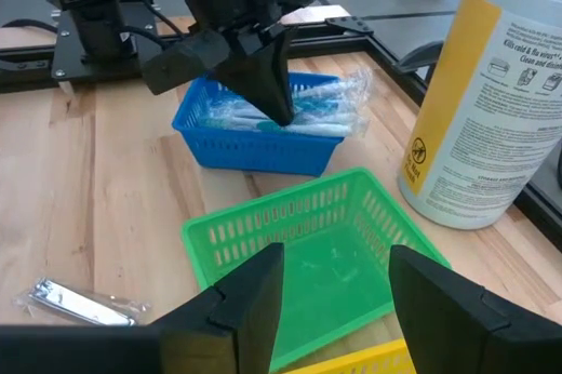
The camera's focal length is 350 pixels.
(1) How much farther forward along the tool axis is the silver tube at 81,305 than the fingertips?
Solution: 0.105 m
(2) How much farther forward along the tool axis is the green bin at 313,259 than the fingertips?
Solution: 0.156 m
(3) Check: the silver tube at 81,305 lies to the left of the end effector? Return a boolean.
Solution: true
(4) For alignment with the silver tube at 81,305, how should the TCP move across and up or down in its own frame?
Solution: left 0.171 m / down 0.101 m
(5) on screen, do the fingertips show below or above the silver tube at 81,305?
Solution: above
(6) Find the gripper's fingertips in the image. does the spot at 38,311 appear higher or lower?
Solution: lower
